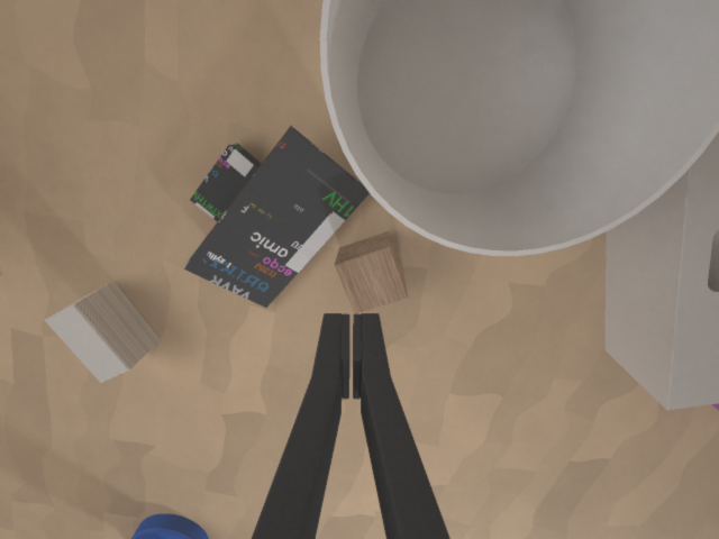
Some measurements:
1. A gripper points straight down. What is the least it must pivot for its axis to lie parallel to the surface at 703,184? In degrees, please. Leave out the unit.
90
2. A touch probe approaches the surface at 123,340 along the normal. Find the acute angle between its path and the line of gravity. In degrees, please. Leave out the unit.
90
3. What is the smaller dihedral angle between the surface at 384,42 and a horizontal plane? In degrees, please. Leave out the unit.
0
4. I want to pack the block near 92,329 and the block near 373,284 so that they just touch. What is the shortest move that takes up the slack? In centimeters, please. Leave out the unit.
19.4
